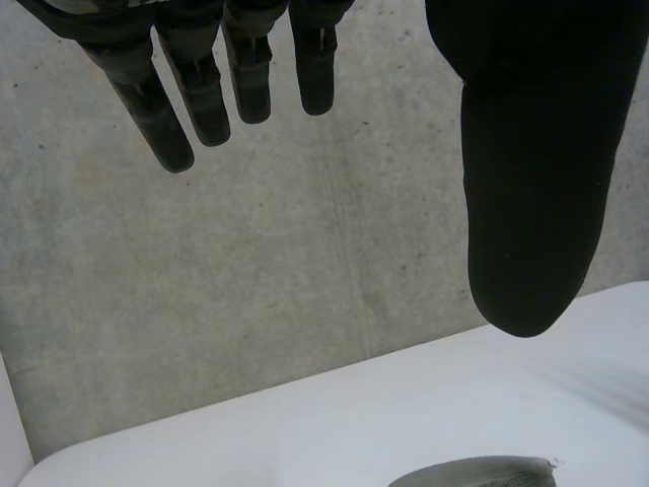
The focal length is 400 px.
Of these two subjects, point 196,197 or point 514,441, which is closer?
point 514,441

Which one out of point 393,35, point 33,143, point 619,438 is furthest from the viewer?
point 393,35

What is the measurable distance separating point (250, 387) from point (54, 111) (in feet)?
1.778

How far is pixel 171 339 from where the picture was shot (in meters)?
0.661

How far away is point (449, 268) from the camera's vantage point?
76.9 centimetres

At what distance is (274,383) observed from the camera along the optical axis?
70.4 centimetres

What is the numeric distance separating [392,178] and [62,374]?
643mm

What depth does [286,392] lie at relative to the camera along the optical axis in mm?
673

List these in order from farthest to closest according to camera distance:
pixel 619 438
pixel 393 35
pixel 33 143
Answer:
pixel 393 35, pixel 33 143, pixel 619 438

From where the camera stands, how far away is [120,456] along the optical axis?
57.5 cm

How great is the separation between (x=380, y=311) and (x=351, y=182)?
246mm

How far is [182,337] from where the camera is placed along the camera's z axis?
665 millimetres

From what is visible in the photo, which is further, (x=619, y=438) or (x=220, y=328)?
(x=220, y=328)

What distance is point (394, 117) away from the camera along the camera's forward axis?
2.379 ft

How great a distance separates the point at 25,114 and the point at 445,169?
0.699m

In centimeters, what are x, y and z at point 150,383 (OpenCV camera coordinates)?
(-29.1, 22.7, 65.8)

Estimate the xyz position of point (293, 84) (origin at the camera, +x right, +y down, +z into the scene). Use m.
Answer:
(-0.055, -0.278, 0.680)

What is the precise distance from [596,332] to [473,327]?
0.206 metres

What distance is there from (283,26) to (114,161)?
358 millimetres

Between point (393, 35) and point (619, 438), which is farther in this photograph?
point (393, 35)

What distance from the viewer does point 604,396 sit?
1.555 ft

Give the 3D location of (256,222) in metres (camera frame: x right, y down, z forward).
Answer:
(-0.118, -0.041, 0.680)

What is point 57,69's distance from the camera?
1.960 feet
